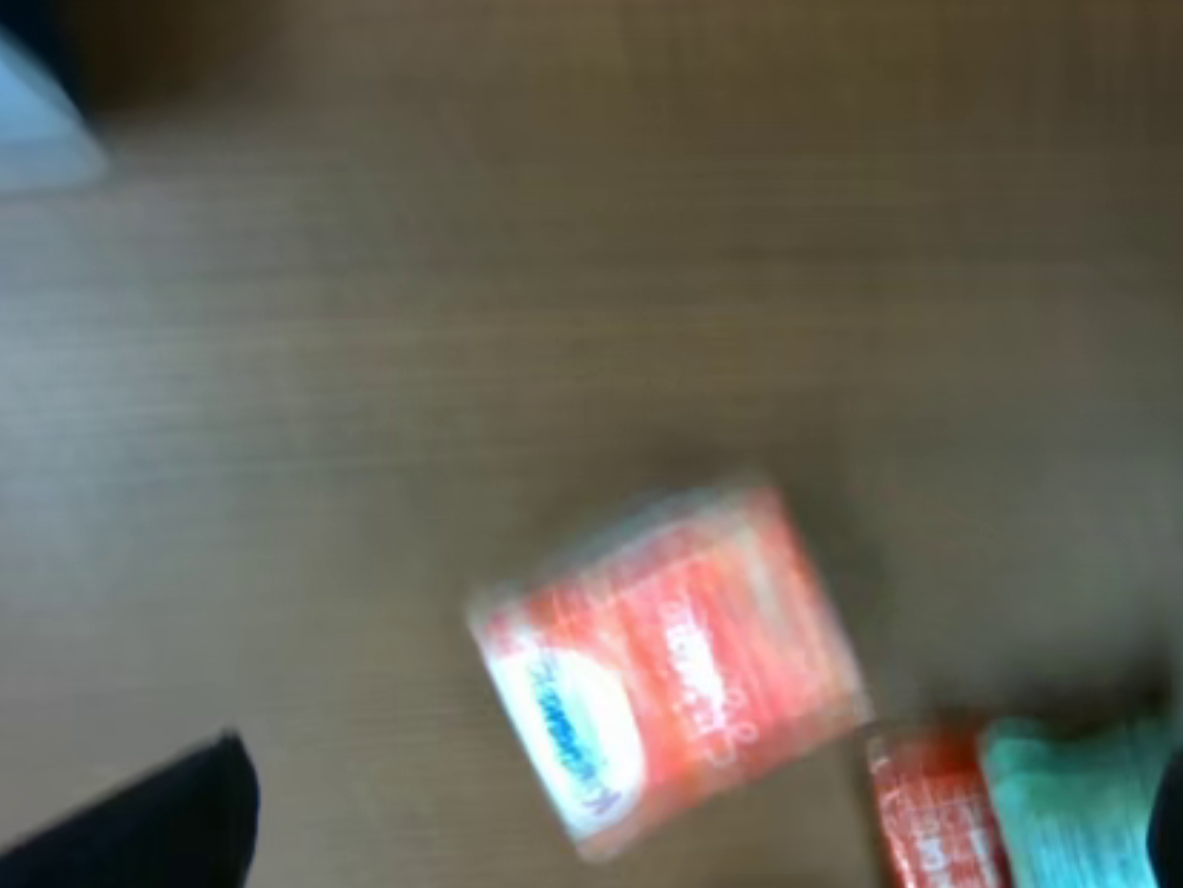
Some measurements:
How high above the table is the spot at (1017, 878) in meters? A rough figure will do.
roughly 0.02 m

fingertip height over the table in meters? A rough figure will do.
roughly 0.13 m

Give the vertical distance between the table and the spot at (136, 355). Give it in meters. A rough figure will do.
roughly 0.00 m

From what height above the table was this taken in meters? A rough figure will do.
roughly 0.22 m

